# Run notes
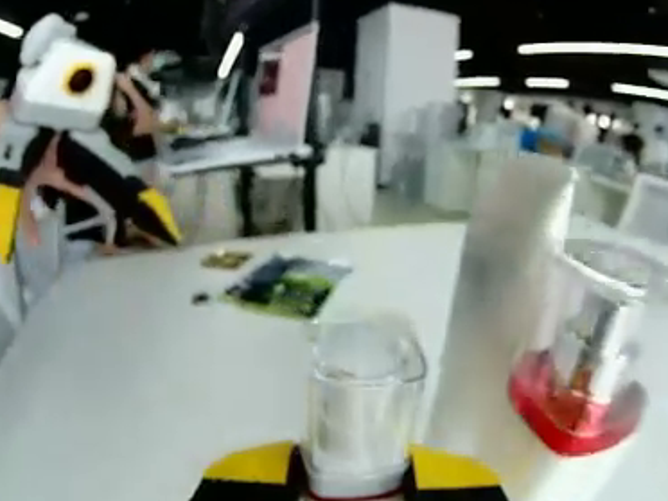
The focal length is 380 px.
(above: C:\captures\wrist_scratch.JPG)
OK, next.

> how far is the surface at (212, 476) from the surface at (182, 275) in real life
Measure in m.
0.434 m.
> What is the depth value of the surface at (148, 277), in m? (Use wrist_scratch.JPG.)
0.471 m.
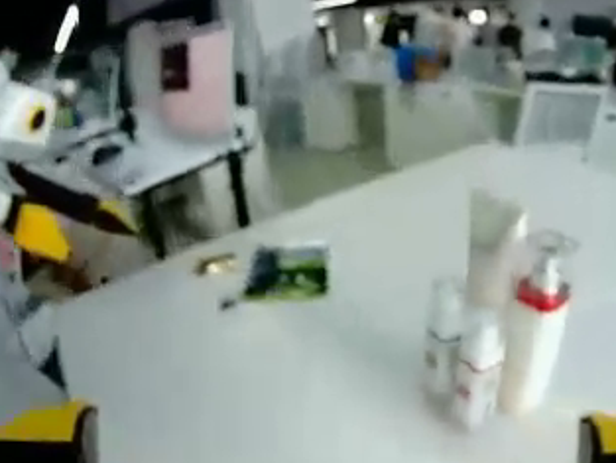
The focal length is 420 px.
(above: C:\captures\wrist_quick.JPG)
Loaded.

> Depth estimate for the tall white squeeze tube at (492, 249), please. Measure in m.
0.305 m.
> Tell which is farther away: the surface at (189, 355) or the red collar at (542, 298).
The surface at (189, 355).
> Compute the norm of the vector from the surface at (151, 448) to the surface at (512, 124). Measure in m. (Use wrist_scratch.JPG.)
3.348 m.
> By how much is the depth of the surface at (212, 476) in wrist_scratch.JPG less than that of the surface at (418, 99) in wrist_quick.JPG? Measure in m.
2.761 m.
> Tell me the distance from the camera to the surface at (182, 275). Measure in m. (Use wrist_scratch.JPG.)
0.477 m.
